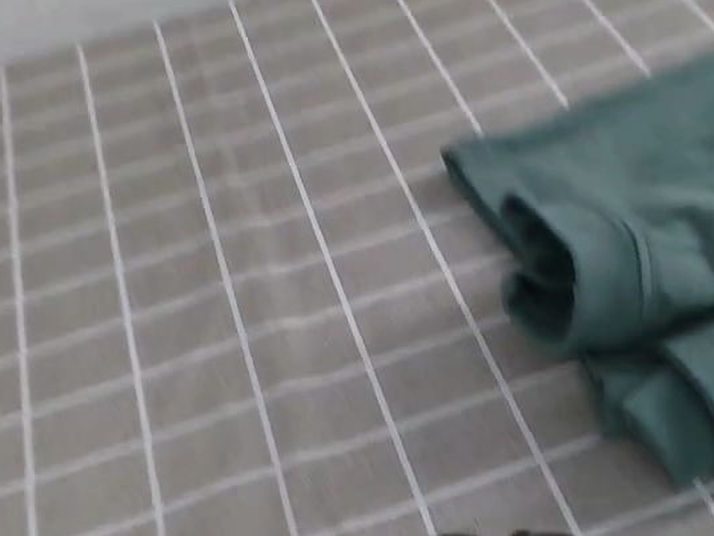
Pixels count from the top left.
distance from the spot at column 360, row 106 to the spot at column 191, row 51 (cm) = 13.9
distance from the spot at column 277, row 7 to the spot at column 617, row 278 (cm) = 41.1
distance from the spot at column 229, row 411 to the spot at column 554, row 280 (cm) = 14.8
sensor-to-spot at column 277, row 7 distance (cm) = 77.1
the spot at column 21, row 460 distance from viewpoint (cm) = 50.9
